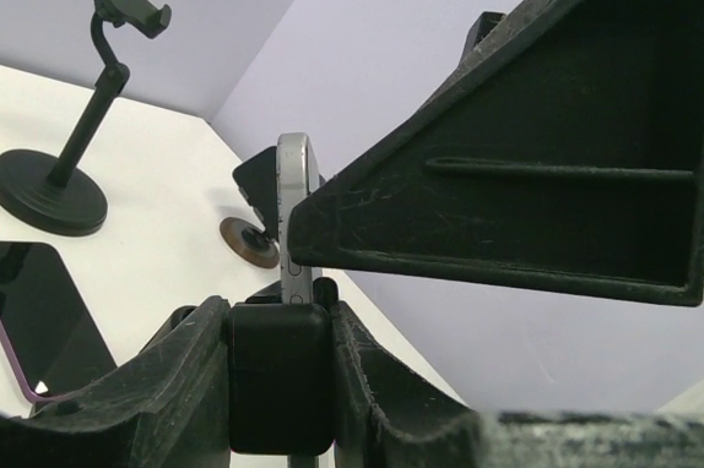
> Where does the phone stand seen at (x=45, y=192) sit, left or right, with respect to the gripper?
Left
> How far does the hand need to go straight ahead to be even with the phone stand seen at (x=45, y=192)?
About 0.267 m
